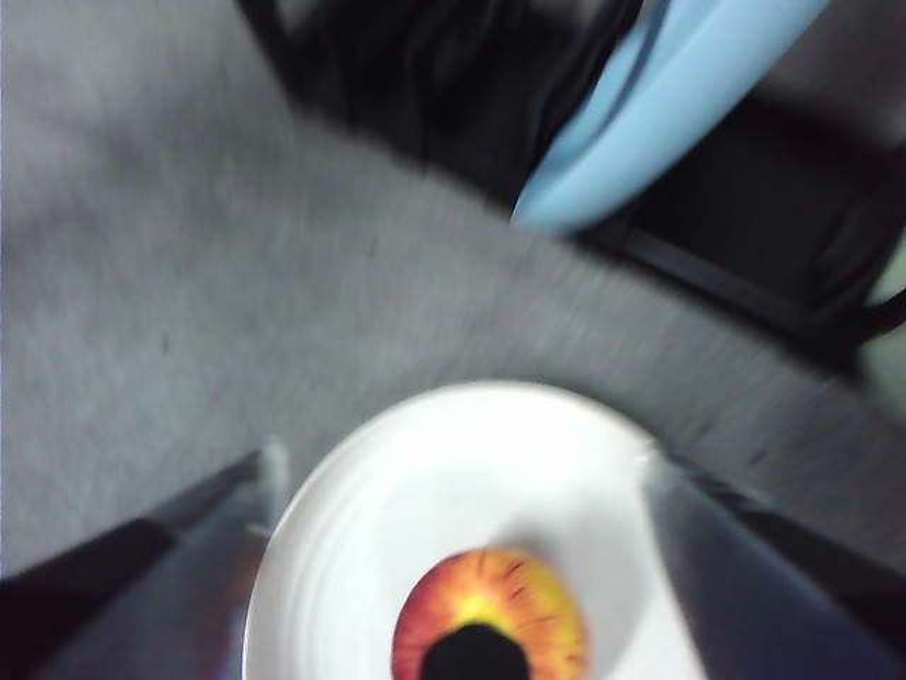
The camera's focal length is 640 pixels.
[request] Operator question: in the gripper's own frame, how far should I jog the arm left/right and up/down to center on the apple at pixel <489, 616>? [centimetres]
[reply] Right: 0.8 cm and down: 9.0 cm
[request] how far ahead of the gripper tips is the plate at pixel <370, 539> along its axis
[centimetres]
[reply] 11.9 cm
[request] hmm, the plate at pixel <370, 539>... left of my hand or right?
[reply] Left
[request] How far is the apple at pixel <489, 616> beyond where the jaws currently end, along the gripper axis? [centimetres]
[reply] 4.9 cm
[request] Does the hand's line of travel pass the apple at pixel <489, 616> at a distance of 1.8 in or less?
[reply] Nope
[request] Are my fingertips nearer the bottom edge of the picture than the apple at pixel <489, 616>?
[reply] Nope
